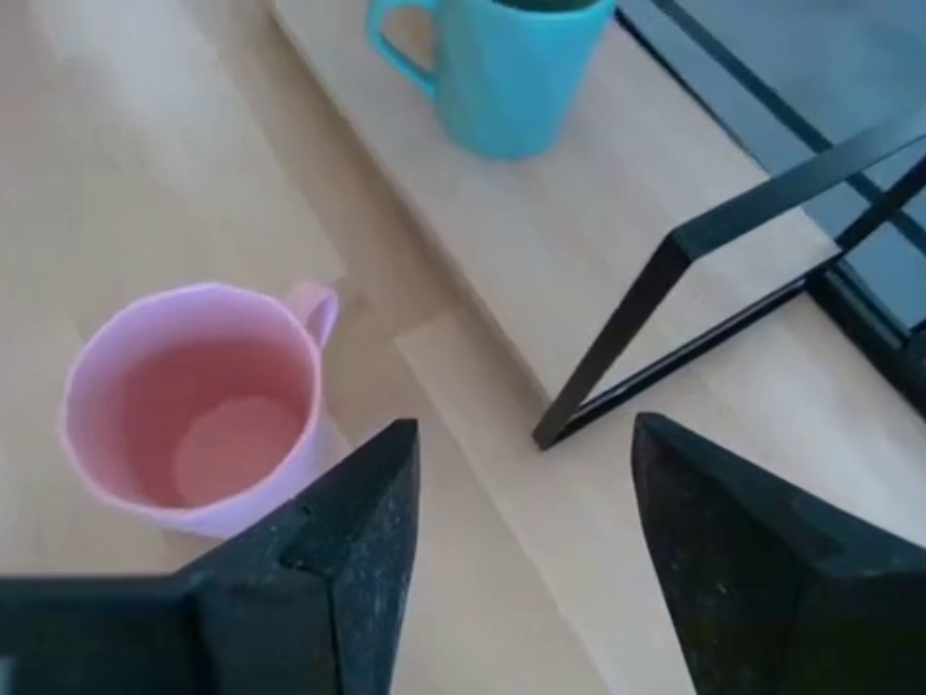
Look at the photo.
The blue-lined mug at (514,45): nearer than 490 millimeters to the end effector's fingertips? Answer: Yes.
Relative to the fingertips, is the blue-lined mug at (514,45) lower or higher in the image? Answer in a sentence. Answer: In the image, the blue-lined mug at (514,45) appears higher than the fingertips.
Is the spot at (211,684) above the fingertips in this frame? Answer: No.
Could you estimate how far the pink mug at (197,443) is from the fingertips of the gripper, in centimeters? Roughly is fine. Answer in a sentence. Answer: Measured from the fingertips, the pink mug at (197,443) is 24 centimeters away.
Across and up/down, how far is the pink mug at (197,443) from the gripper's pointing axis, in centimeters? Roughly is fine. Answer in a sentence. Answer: In the gripper's own frame, pointing the fingers straight at the pink mug at (197,443) calls for a shift of 14 centimeters left and 9 centimeters down.
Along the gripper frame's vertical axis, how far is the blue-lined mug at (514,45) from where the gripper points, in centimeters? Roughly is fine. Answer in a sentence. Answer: The TCP, moving up or down in the end effector's frame to center on the blue-lined mug at (514,45), needs to go 9 centimeters up.
